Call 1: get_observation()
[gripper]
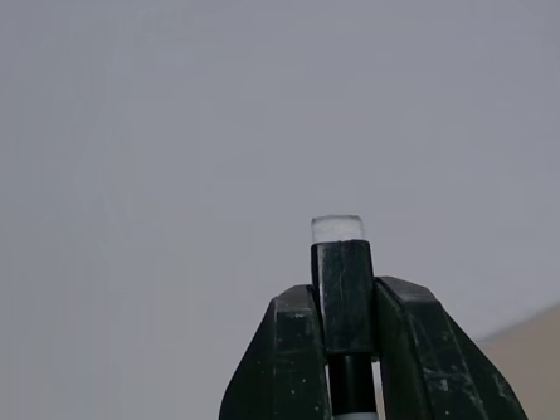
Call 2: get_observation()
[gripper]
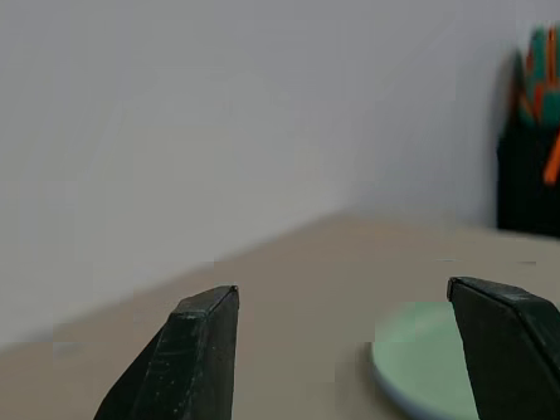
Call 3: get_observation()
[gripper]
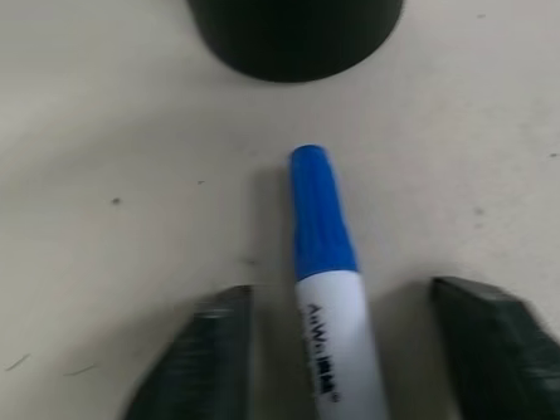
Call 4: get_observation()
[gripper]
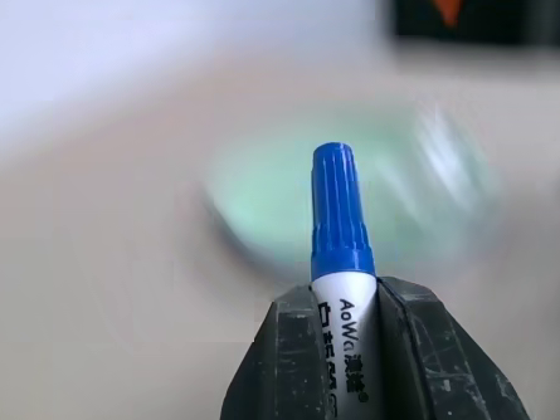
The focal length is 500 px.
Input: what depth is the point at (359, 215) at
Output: Approx. 0.113 m
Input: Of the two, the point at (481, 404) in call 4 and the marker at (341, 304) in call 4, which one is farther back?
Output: The marker at (341, 304) in call 4
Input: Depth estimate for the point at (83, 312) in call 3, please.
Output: Approx. 0.112 m
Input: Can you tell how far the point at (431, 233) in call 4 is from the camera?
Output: Approx. 0.323 m
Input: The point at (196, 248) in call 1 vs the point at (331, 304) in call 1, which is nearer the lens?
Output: The point at (331, 304) in call 1
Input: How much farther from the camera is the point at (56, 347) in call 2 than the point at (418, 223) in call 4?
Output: 0.207 m
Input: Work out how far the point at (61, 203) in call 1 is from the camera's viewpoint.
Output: Approx. 0.421 m
